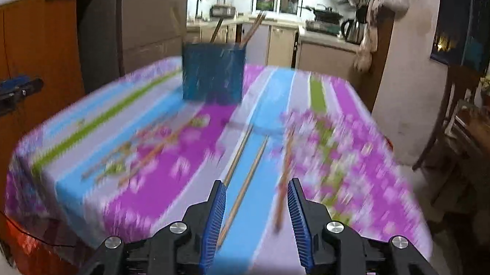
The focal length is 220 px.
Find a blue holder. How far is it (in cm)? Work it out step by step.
Position in the image: (212, 73)
Edges: (182, 72), (243, 75)
Size in pixels = sqrt((243 - 182)^2 + (75 - 72)^2) = 61 px
Real size ≈ 14.0 cm
Distance from the camera = focal length * real size / size in pixels = 220 * 14.0 / 61 = 50.5 cm
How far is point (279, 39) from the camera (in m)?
2.884
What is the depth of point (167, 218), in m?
0.231
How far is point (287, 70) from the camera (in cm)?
85.1
